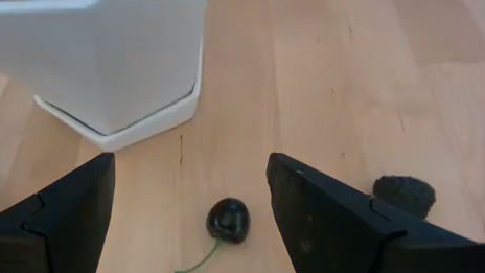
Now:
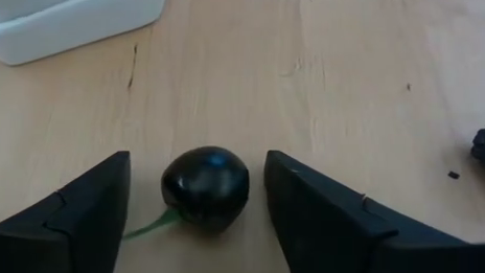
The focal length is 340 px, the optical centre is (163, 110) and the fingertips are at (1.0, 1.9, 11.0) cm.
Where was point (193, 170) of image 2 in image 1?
[222, 213]
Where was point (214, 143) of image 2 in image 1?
[231, 196]
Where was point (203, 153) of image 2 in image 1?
[226, 202]
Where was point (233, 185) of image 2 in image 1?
[242, 221]
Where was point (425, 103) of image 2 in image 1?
[353, 164]
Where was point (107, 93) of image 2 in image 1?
[168, 166]
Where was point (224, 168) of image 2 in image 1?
[237, 211]
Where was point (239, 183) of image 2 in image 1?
[245, 219]
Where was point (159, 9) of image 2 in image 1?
[194, 111]
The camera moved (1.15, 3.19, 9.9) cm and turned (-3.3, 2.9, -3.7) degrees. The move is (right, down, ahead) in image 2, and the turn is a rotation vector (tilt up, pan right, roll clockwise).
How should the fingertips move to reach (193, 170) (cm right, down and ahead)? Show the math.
In image 1: (222, 213)
Lens distortion: small
Without the rotation = (222, 213) rotated by (3.3, -2.9, 3.7) degrees = (198, 194)
Parallax in y = 194 - 170 = 24 px
Pixels from centre = 194 - 110 = 84 px
Depth = (focal length · move down - pixels from centre · move ahead) / parallax = (340 · 3.19 - 84 · 9.9) / 24 = (1084.6 - 831.6) / 24 = 253 / 24 = 10.5 cm
Right of the camera = (x - centre x) · depth / focal length = (193 - 163) · 10.5 / 340 = 0.9 cm
Down from the camera = (y - centre y) · depth / focal length = (170 - 110) · 10.5 / 340 = 1.9 cm
Offset = (right, down, depth) - fingertips = (0.9, 1.9, 10.5) - (1.0, 1.9, 11.0) = (-0.1, 0.0, -0.5) cm
If I closed now, would that point be between the fingertips? yes
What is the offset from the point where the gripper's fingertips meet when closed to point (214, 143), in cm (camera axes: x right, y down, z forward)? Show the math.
In image 1: (231, 196)
Lens distortion: small
Without the rotation = (231, 196) rotated by (3.3, -2.9, 3.7) degrees = (208, 178)
Parallax in y = 178 - 143 = 35 px
Pixels from centre = 178 - 110 = 68 px
Depth = (focal length · move down - pixels from centre · move ahead) / parallax = (340 · 3.19 - 68 · 9.9) / 35 = (1084.6 - 673.2) / 35 = 411.4 / 35 = 11.8 cm
Right of the camera = (x - centre x) · depth / focal length = (214 - 163) · 11.8 / 340 = 1.8 cm
Down from the camera = (y - centre y) · depth / focal length = (143 - 110) · 11.8 / 340 = 1.1 cm
Offset = (right, down, depth) - fingertips = (1.8, 1.1, 11.8) - (1.0, 1.9, 11.0) = (0.8, -0.8, 0.8) cm
If I closed now, would that point be between the fingertips? maybe
